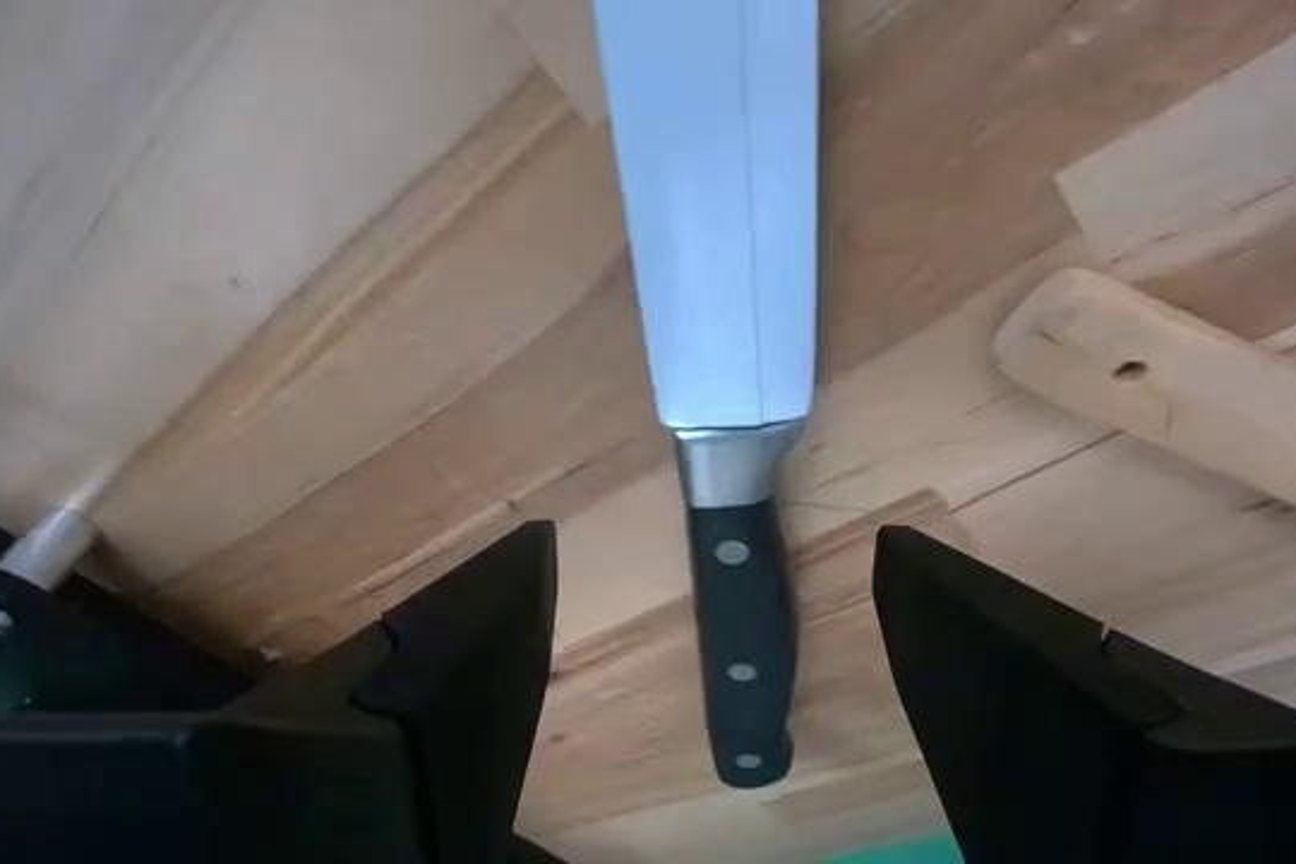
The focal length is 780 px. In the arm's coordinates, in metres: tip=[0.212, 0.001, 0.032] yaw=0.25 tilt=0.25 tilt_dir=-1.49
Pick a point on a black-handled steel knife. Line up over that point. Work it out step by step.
Black-handled steel knife: at (718, 361)
Going straight down, the gripper lands at: (713, 471)
Offset right in the image ~ 0.000 m
Offset up in the image ~ 0.020 m
Image right, in the arm's axes = (cos(yaw), sin(yaw)) = (cos(0.25), sin(0.25)) = (0.969, 0.247)
Image up, in the arm's axes = (-sin(yaw), cos(yaw)) = (-0.247, 0.969)
Move = offset right * image right + offset up * image up = 0.000 * (0.969, 0.247) + 0.020 * (-0.247, 0.969) = (-0.005, 0.019) m
Goal = tip + move = (0.212, 0.001) + (-0.005, 0.019) = (0.207, 0.020) m
Distance to move = sqrt((-0.005)**2 + 0.019**2) = 0.01965 m
Lined up before moving (within 0.02 m)? 0.01965 < 0.02, so yes
